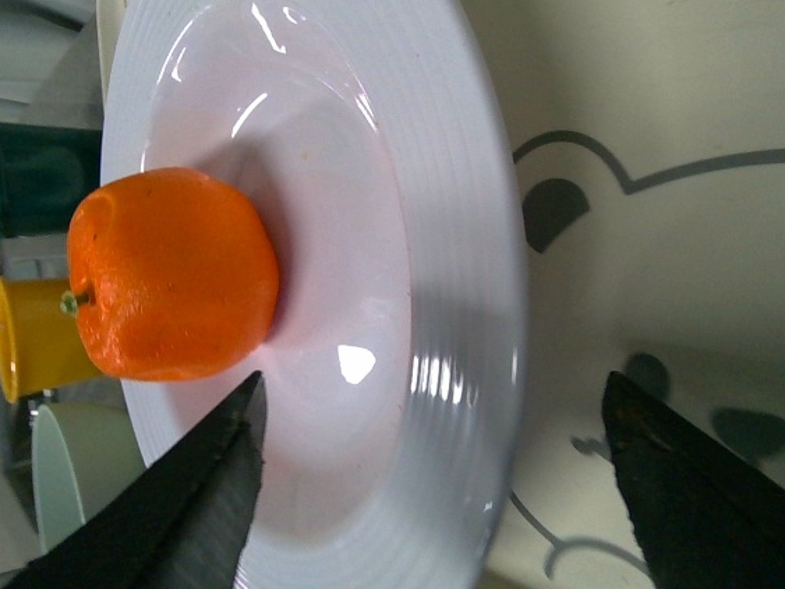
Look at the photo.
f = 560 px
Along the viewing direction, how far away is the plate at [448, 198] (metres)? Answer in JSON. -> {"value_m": 0.101}
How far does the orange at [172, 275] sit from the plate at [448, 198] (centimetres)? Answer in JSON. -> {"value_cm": 9.5}
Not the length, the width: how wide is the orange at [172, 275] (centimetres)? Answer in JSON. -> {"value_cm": 6.4}
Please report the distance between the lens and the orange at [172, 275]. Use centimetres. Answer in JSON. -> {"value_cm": 16.1}
